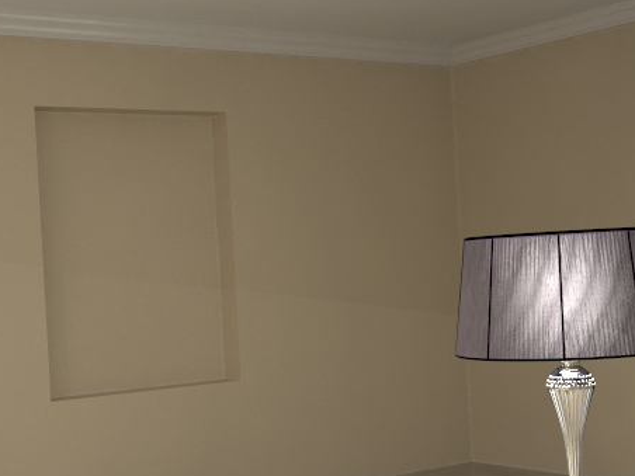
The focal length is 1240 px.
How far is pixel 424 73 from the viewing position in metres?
7.01

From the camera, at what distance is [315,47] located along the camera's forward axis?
6.51m

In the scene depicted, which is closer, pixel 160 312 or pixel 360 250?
pixel 160 312

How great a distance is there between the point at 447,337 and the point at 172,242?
5.83 feet

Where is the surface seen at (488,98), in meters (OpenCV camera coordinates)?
(0.93, -0.76, 6.91)

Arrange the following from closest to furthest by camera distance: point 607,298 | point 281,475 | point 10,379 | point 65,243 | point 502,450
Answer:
point 607,298
point 10,379
point 65,243
point 281,475
point 502,450

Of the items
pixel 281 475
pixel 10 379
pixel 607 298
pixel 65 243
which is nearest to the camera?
pixel 607 298

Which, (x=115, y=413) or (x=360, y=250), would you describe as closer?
(x=115, y=413)

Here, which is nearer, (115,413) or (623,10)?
(115,413)

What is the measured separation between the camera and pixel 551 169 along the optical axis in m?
6.56

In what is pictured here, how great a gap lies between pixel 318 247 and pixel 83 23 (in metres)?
1.69

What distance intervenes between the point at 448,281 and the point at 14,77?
276cm

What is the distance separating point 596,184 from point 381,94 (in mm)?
1262

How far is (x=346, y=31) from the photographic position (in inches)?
257

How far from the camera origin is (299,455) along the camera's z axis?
20.8 ft

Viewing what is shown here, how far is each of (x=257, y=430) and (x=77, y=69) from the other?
77.9 inches

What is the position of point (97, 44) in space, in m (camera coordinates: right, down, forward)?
(-1.02, -0.90, 5.78)

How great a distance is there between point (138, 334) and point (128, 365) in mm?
158

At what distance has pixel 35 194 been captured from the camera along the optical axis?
5.54m

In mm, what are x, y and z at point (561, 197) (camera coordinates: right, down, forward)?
(1254, -208, 6510)

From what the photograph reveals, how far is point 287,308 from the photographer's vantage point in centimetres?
635

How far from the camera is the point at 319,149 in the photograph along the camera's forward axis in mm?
6531

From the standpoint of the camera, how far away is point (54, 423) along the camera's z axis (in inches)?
218
